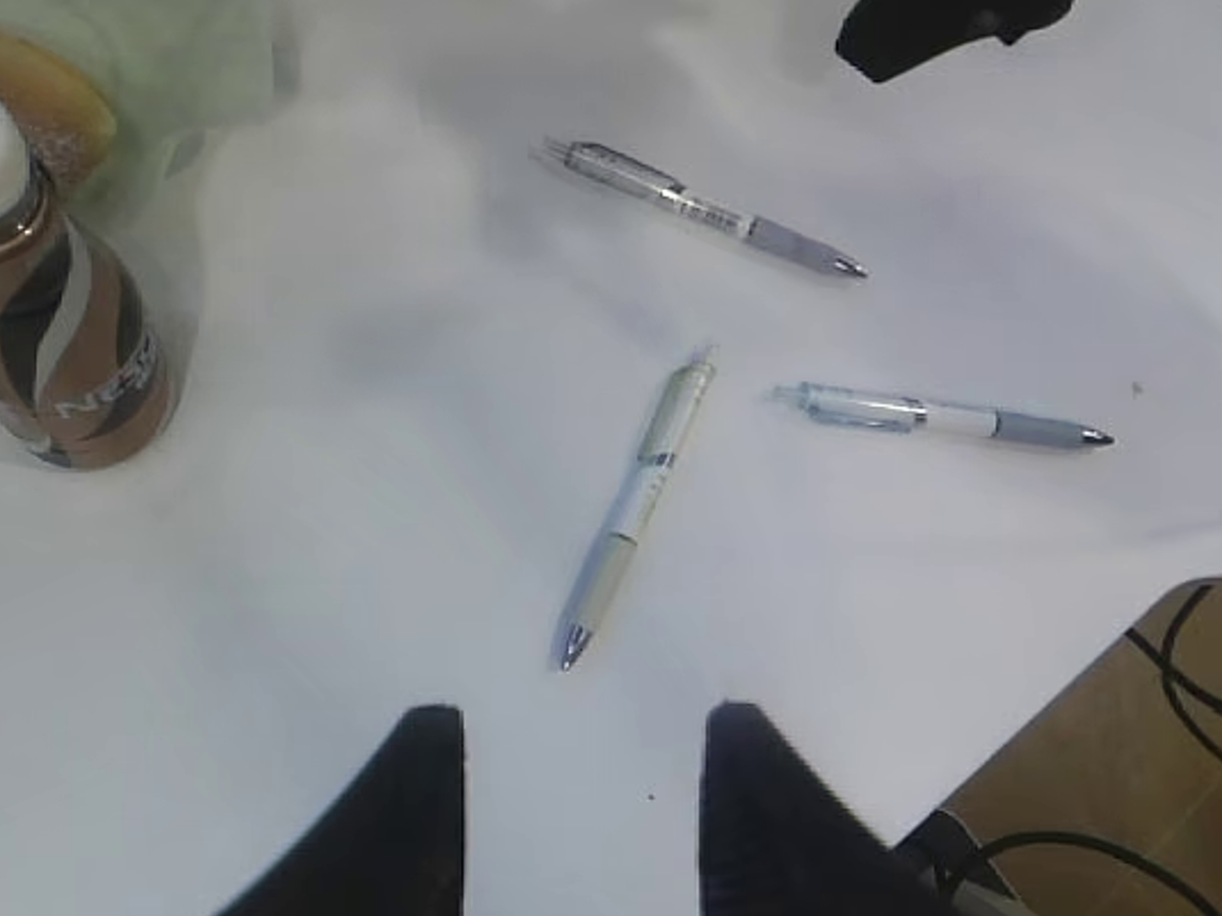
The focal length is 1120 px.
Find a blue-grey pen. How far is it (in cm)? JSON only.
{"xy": [601, 163], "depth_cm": 47.9}
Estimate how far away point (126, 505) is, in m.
0.407
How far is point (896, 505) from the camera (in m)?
0.461
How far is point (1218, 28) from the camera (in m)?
0.575
